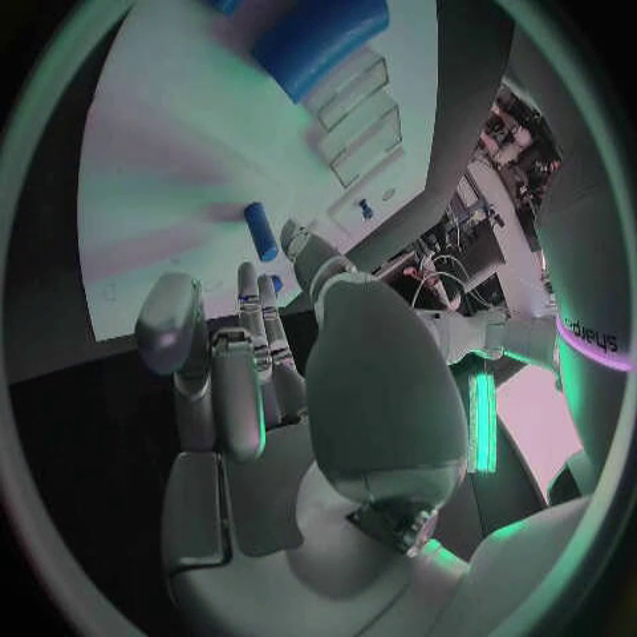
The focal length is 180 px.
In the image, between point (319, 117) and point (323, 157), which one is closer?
point (319, 117)

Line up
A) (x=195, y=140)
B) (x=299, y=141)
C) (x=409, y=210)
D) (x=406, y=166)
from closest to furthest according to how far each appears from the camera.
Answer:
(x=195, y=140) < (x=299, y=141) < (x=406, y=166) < (x=409, y=210)

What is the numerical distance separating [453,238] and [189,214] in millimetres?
1788

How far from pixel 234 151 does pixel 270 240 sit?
0.185ft

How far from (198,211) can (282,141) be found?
0.07 meters

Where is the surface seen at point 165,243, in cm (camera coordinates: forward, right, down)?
(10.7, -11.8, -4.7)

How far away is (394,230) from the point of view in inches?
16.03

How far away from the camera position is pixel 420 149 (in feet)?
0.55

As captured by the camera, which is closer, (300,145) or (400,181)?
(300,145)

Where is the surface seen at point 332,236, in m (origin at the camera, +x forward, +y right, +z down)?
(0.261, 0.027, -0.098)

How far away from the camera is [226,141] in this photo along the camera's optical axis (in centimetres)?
8.1

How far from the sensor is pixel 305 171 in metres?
0.14

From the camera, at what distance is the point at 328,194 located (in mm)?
176

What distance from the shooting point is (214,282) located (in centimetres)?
19.7

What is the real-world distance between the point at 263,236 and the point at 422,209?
17.19 inches

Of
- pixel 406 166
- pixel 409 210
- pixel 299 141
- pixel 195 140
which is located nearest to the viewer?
pixel 195 140

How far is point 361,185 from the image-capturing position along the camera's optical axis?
18.4 cm

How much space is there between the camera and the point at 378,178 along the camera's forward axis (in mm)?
184

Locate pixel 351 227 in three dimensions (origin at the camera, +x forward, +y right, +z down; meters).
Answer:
(0.267, 0.058, -0.114)

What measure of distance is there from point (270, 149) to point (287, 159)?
0.02 meters

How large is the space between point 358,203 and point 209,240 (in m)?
0.18

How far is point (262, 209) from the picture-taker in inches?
5.10

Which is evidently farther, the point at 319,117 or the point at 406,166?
the point at 406,166
